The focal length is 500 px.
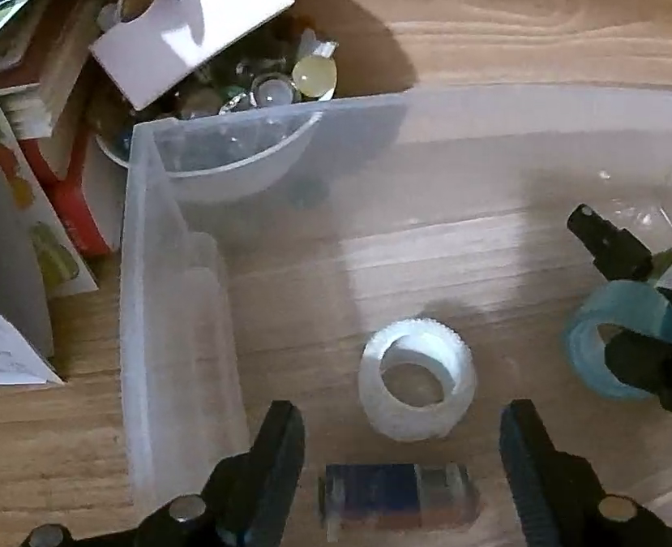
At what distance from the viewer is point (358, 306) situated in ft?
0.670

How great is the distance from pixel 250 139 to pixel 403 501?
5.07 inches

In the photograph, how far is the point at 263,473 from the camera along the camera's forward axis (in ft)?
0.291

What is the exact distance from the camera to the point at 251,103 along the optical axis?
0.610 feet

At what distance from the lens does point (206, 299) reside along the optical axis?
18.7 cm

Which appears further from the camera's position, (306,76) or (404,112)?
(306,76)

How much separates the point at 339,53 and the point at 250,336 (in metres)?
0.163

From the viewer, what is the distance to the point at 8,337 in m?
0.152

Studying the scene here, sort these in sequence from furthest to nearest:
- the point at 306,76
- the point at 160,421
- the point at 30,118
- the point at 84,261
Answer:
the point at 84,261, the point at 306,76, the point at 30,118, the point at 160,421

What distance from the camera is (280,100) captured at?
0.190 m

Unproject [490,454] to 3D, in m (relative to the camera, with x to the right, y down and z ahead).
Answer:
(0.056, 0.067, 0.170)

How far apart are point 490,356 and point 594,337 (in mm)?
52

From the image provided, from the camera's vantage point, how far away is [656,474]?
6.30 inches

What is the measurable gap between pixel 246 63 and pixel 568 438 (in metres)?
0.200

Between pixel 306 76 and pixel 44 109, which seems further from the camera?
pixel 306 76

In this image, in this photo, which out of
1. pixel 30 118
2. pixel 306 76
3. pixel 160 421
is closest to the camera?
pixel 160 421

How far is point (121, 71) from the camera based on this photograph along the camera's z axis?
0.163m

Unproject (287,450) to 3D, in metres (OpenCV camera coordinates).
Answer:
(-0.011, 0.037, 0.101)

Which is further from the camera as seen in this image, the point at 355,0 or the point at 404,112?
the point at 355,0

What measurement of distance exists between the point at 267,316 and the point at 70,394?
0.303ft

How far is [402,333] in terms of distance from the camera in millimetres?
165

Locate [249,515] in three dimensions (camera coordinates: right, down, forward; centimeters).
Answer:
(-1.6, 4.1, 7.7)

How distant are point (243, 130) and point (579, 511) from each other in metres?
0.146
